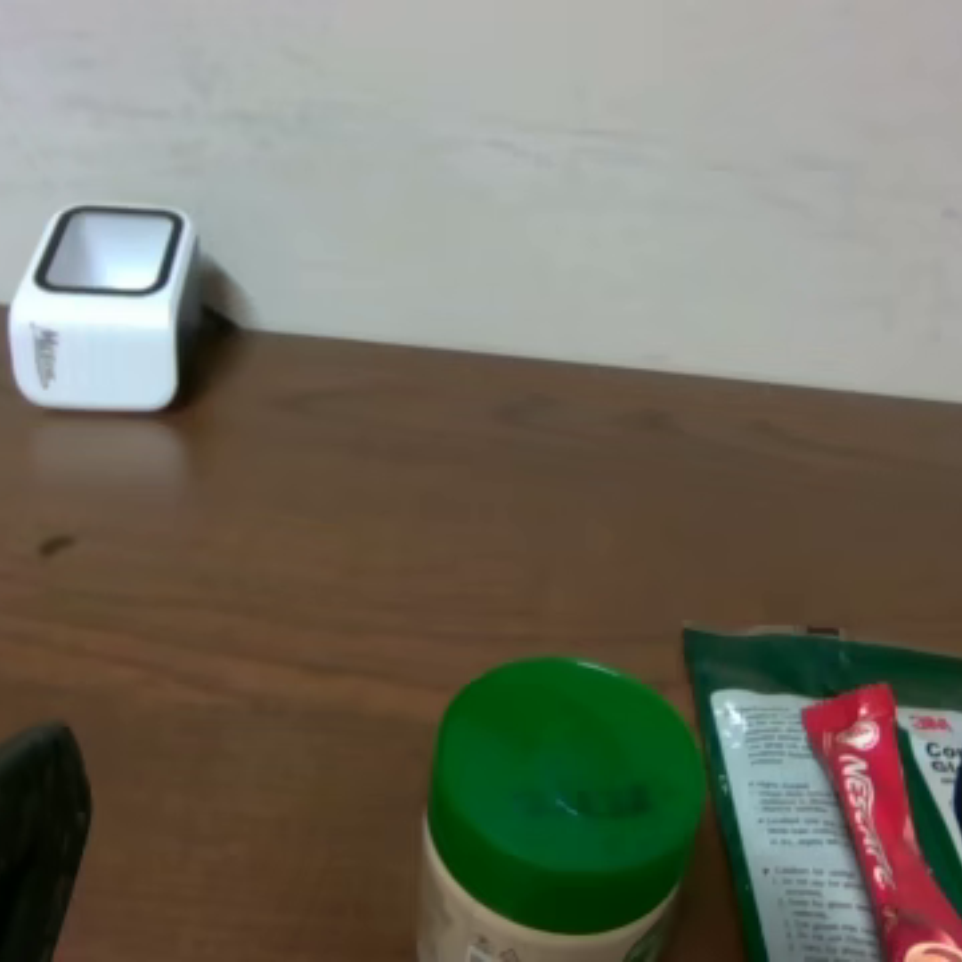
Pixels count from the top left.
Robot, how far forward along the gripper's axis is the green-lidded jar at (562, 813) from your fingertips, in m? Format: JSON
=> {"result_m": 0.074}
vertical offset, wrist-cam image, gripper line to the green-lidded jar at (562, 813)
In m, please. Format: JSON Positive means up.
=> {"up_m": -0.078}
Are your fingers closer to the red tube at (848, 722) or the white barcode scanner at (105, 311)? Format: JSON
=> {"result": "red tube"}
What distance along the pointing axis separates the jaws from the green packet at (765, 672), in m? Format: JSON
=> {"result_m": 0.219}
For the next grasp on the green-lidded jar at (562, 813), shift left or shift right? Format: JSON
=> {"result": "right"}
